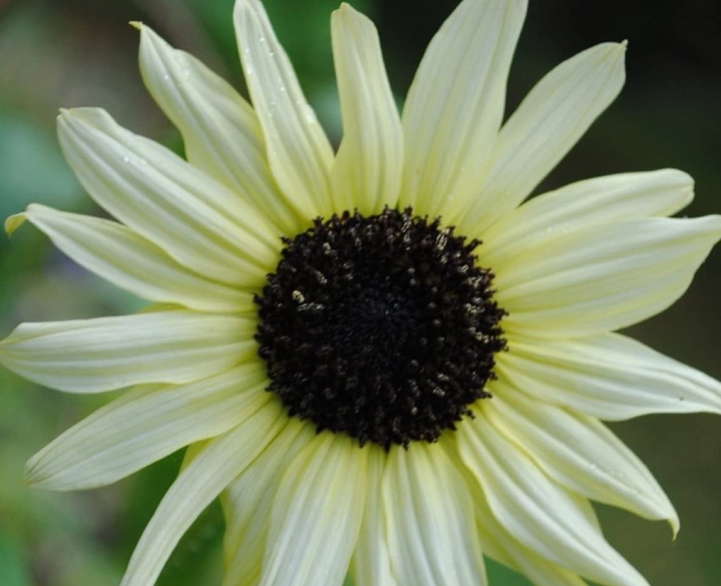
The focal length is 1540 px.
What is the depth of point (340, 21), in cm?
25.0
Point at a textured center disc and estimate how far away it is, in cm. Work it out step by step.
Pixel: (379, 327)
Edges: (255, 297), (492, 356)
Span in the image = √((492 - 255)² + (356 - 297)²) = 244 px
Physical span ≈ 4.1 cm
Depth = focal length × physical span / span in the image = 1540 × 4.1 / 244 = 25.9 cm
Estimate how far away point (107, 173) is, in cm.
24.4
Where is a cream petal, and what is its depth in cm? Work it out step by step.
Pixel: (147, 428)
Edges: (25, 479), (266, 380)
Span in the image = √((266 - 25)² + (479 - 380)²) = 261 px
Physical span ≈ 4.2 cm
Depth = focal length × physical span / span in the image = 1540 × 4.2 / 261 = 24.8 cm
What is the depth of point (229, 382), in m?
0.256
